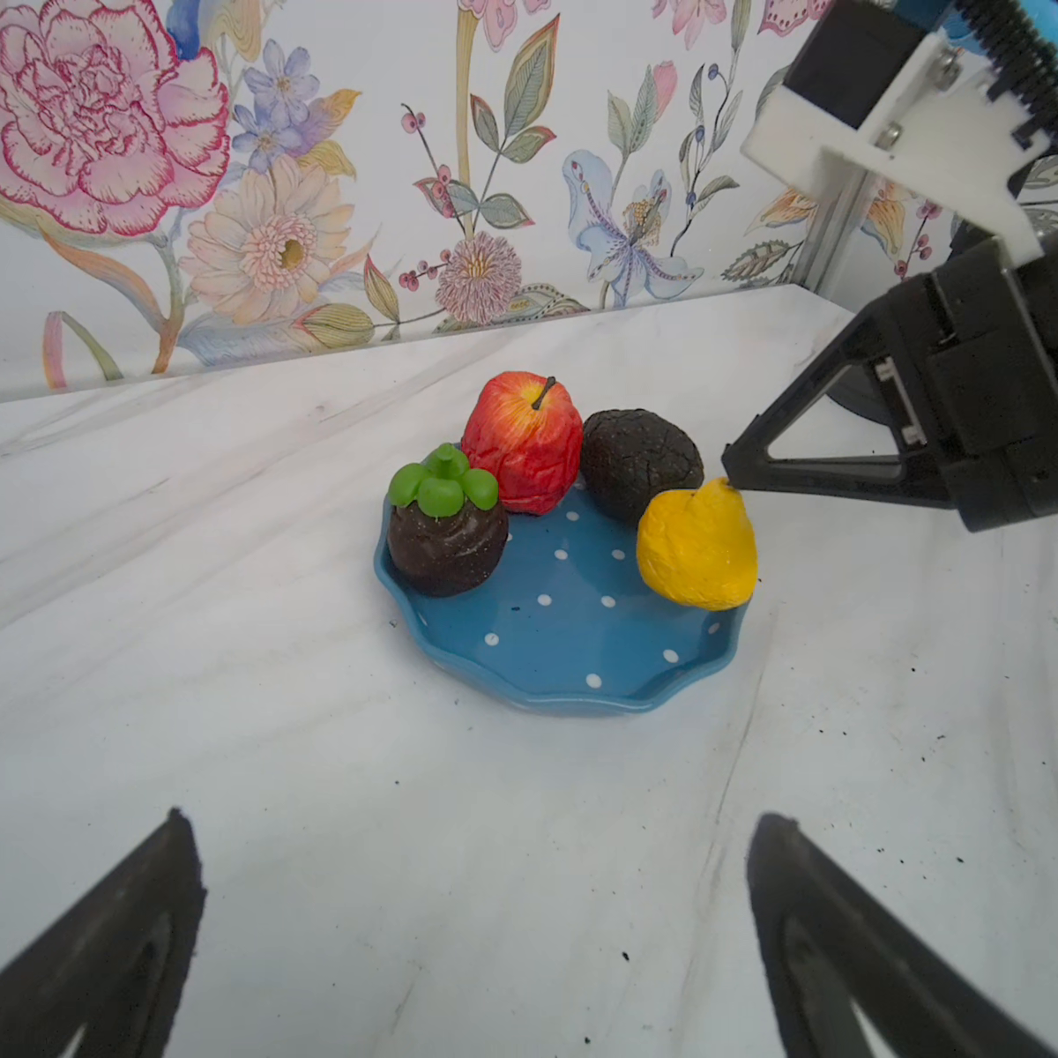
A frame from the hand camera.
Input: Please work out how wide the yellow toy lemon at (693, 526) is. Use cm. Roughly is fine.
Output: 5 centimetres
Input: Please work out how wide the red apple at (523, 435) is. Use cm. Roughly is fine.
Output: 6 centimetres
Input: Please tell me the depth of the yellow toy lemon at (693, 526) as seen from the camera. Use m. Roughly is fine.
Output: 0.27 metres
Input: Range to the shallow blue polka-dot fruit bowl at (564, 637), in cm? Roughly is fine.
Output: 29 centimetres
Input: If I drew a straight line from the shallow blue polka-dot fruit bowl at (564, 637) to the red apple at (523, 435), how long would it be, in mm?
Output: 96 millimetres
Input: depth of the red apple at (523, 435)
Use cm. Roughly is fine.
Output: 30 centimetres
